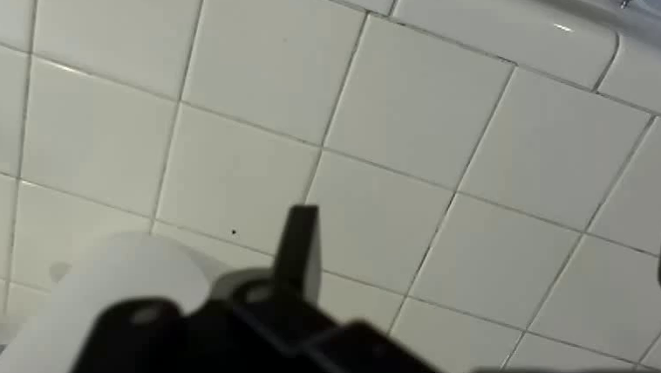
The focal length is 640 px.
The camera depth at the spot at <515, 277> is 53.5 centimeters.
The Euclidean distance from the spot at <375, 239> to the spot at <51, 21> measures 29.3 centimeters.
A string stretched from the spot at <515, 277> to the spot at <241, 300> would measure 45.7 centimeters.
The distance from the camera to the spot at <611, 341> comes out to 55.9 centimeters.
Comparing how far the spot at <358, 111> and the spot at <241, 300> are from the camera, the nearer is the spot at <241, 300>.
